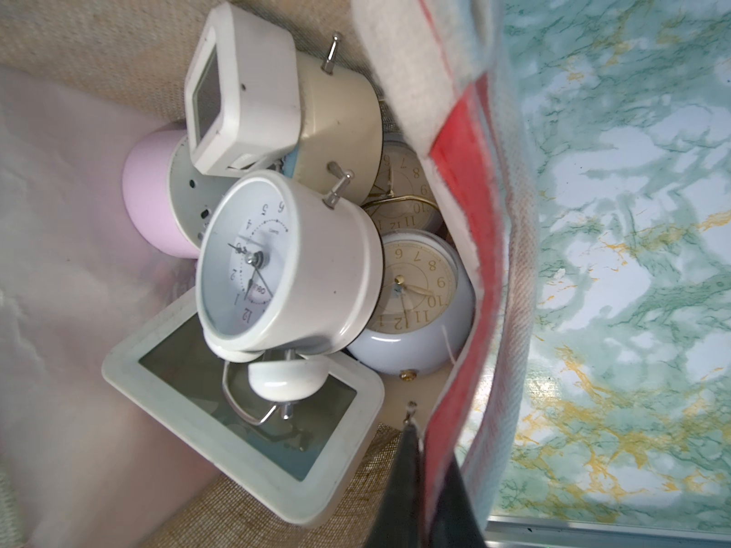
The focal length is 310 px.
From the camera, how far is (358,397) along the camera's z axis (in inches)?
6.76

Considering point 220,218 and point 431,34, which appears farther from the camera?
point 220,218

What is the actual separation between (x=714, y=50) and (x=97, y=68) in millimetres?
413

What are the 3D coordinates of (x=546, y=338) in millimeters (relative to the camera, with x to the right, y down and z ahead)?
(168, 56, 266)

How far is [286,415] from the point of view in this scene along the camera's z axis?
14.9 cm

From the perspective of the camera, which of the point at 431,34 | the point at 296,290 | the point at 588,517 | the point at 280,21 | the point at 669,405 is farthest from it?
the point at 588,517

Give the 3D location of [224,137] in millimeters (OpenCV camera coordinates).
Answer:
(-62, -58, 146)

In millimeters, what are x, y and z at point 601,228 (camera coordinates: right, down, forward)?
(205, -37, 242)

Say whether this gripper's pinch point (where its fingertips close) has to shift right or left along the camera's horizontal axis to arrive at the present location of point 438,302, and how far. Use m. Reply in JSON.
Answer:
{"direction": "right", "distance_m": 0.029}

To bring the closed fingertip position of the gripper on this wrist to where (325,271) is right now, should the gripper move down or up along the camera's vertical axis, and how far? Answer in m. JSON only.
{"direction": "up", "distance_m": 0.051}

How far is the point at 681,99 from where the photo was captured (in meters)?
0.215

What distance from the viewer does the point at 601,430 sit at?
0.257 meters

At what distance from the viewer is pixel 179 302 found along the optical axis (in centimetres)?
19.6

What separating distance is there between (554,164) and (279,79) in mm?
231

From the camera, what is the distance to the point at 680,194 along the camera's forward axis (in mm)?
220

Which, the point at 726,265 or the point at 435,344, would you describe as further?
the point at 726,265

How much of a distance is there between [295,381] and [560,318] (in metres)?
0.238

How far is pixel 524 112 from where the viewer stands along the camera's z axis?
256 mm

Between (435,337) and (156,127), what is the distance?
0.213 meters

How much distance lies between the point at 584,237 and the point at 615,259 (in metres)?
0.031

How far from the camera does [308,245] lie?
0.128m

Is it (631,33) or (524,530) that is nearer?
(631,33)

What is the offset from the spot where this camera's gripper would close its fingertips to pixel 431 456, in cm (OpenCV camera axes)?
(0.4, -0.6, -1.8)

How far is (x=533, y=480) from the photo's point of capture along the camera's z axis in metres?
0.281

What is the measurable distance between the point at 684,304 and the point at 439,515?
303 mm

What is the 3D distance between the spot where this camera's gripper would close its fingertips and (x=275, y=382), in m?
0.073

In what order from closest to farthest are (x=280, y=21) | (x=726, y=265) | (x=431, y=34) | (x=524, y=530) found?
(x=431, y=34)
(x=280, y=21)
(x=726, y=265)
(x=524, y=530)
